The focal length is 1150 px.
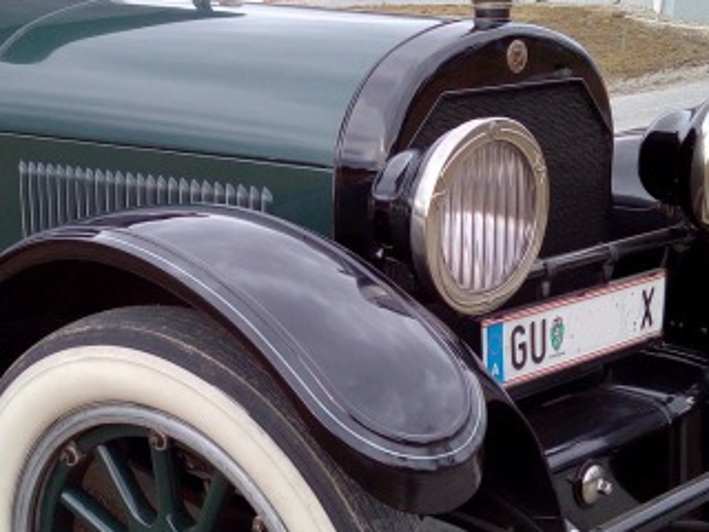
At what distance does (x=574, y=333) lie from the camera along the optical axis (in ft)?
7.45

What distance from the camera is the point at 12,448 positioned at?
6.25 feet

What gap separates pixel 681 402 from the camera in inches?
92.8

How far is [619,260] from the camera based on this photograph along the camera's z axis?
244cm

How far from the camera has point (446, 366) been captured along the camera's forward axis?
162 cm

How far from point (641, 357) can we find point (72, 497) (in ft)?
4.19

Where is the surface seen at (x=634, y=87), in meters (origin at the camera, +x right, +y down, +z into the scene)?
(2.46, -1.59, 10.71)

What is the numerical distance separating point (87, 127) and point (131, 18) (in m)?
0.39

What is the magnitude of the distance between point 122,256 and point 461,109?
72 centimetres

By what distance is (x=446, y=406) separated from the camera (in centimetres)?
156

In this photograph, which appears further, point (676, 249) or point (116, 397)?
point (676, 249)

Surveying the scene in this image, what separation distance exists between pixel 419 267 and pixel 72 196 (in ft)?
2.65

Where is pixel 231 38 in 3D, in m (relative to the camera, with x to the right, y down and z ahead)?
(-0.25, -0.45, 2.28)

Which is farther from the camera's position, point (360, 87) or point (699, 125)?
point (699, 125)

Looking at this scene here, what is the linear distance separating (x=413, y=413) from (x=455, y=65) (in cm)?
78

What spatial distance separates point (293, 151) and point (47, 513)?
2.47ft

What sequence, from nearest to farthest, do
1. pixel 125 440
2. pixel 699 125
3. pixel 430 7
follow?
pixel 125 440, pixel 699 125, pixel 430 7

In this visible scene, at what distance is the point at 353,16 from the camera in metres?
2.41

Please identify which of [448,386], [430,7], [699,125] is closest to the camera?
[448,386]

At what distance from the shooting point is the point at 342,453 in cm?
149

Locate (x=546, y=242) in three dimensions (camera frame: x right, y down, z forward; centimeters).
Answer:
(37, -5, 234)

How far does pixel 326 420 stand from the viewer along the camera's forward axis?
4.92 ft
